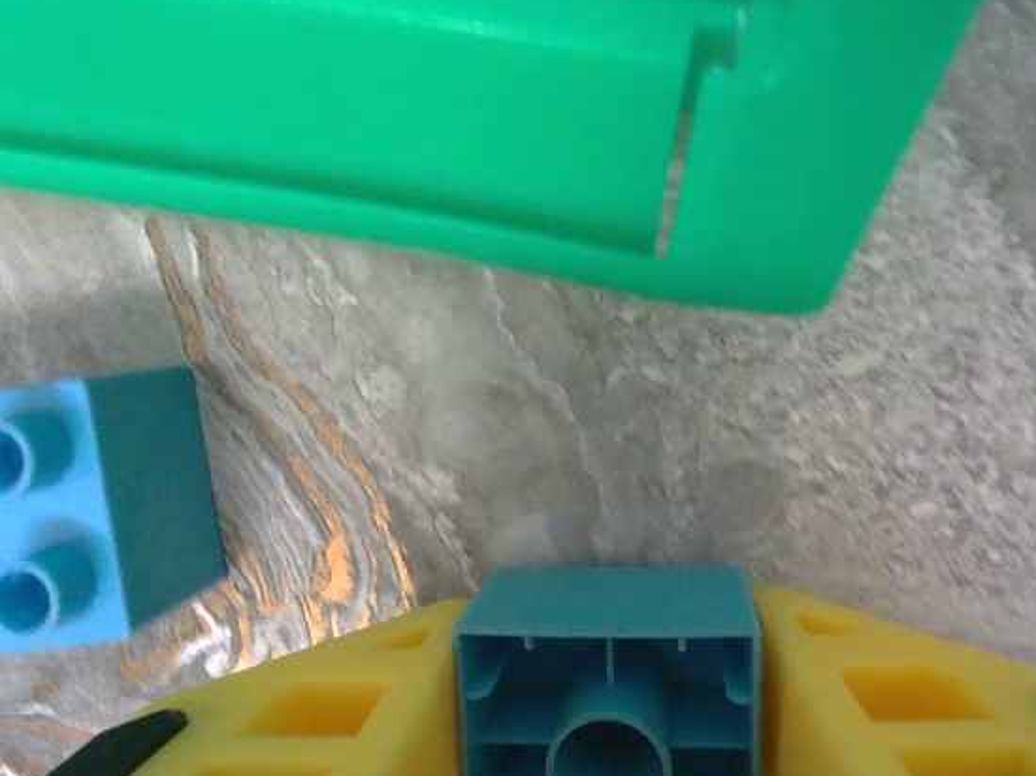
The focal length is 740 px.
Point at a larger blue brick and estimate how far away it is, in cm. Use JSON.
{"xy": [110, 539], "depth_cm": 8.4}
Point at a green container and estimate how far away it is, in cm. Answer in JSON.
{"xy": [503, 106], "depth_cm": 5.5}
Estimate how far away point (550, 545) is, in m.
0.099
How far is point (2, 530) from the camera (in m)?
0.085
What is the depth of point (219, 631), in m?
0.105
